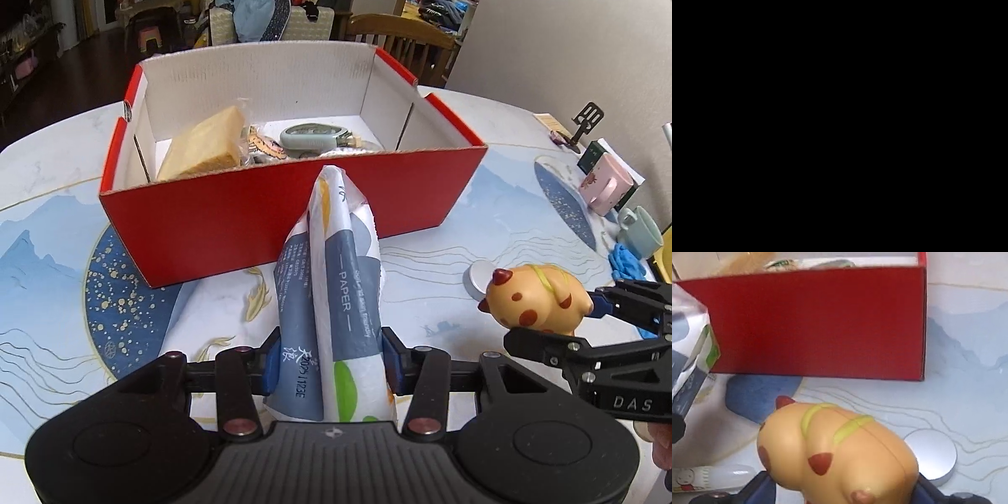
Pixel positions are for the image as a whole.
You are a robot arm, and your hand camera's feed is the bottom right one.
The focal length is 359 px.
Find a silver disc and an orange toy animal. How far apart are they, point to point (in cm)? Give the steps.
Silver disc: pixel (933, 456), depth ≈ 22.9 cm
Orange toy animal: pixel (838, 458), depth ≈ 11.8 cm
Offset in the image plane ≈ 6.4 cm
Depth offset = 22.9 - 11.8 = 11.1 cm
Straight-line distance = √(offset in the image plane² + depth offset²) = √(6.4² + 11.1²) = 12.8 cm
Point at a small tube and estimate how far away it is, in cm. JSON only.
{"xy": [676, 479], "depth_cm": 23.5}
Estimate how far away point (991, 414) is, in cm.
25.7
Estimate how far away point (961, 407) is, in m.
0.27
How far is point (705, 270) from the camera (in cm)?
42.5
